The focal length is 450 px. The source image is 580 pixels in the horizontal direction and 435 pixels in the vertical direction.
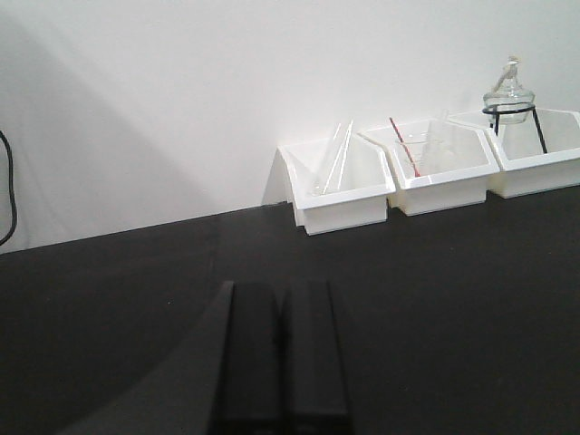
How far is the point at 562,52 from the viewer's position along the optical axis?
0.879m

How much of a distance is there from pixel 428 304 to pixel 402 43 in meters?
0.554

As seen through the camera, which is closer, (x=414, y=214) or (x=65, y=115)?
(x=414, y=214)

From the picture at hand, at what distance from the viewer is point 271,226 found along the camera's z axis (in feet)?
2.554

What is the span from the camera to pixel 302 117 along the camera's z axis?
0.868 metres

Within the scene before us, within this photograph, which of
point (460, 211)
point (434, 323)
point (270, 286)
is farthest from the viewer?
point (460, 211)

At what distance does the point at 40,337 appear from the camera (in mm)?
542

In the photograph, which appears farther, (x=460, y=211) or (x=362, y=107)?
(x=362, y=107)

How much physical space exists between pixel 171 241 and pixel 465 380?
0.547m

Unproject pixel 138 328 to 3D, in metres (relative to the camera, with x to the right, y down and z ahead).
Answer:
(-0.166, 0.154, 0.524)

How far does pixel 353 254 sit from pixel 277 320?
0.528 meters

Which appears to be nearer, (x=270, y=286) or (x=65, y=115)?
(x=270, y=286)

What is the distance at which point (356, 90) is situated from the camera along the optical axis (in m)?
0.863

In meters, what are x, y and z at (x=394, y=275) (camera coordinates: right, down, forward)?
(0.138, 0.095, 0.542)

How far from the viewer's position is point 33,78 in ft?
2.625

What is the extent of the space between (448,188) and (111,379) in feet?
1.760

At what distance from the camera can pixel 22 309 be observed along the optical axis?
625mm

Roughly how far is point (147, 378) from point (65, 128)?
0.853 metres

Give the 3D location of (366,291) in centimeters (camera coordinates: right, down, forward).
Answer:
(9.9, 10.9, 51.8)

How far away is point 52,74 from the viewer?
802 mm

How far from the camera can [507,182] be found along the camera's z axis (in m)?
0.709

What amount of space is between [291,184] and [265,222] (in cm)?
13.5

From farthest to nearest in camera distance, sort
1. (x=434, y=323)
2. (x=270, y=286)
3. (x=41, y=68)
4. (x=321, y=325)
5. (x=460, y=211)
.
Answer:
(x=41, y=68) > (x=460, y=211) > (x=270, y=286) > (x=434, y=323) > (x=321, y=325)
